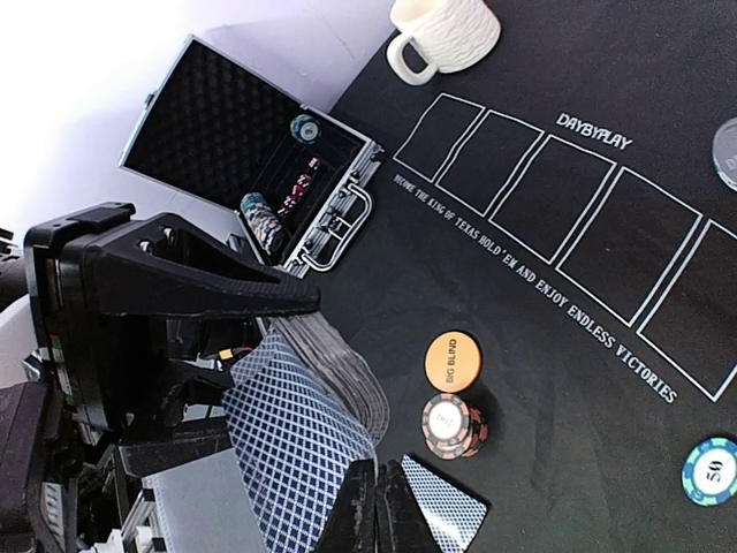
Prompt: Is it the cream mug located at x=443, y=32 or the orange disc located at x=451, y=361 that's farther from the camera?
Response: the cream mug

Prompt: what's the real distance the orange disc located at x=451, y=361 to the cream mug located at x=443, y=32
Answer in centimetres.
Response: ~32.0 cm

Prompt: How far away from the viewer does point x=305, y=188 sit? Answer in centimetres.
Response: ~50.5 cm

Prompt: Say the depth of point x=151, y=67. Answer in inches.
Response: ~17.2 in

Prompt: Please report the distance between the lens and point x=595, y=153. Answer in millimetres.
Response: ~264 mm

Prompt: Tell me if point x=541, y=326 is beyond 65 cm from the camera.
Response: nope

